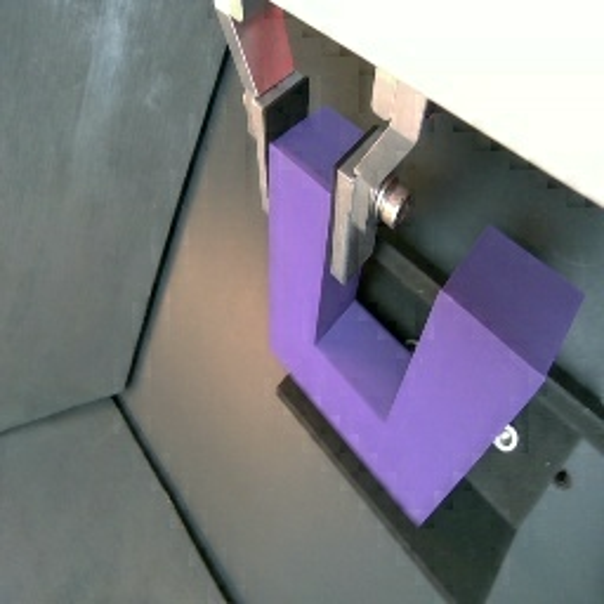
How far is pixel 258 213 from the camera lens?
254mm

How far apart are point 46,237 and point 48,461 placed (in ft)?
0.50

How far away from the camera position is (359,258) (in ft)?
0.45

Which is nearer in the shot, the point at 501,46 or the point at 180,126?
the point at 501,46

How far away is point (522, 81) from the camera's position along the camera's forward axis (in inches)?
2.39

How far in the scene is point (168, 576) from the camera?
0.920 ft

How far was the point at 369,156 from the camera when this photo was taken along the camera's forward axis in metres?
0.11

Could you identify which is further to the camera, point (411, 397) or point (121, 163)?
point (121, 163)

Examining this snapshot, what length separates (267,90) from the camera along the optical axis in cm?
12.8

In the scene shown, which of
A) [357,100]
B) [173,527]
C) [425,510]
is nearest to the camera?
[425,510]

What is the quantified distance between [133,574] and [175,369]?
12.2cm

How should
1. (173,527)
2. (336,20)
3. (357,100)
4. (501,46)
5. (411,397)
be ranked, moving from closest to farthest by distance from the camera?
(501,46) → (336,20) → (411,397) → (357,100) → (173,527)

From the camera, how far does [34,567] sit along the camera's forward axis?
0.29m

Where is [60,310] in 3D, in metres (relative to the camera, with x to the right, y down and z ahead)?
(-0.197, 0.006, 0.306)

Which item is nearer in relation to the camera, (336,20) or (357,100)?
(336,20)

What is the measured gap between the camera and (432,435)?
131 mm

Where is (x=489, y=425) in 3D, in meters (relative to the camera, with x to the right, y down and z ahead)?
(0.057, 0.028, 0.108)

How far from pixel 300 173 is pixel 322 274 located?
1.20 inches

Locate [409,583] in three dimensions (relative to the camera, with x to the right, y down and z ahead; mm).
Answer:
(64, 119, 205)

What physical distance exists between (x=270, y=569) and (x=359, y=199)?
0.736 ft

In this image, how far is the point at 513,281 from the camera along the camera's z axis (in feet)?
0.34

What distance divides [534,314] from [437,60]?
6.0 cm

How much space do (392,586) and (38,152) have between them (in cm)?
32.3
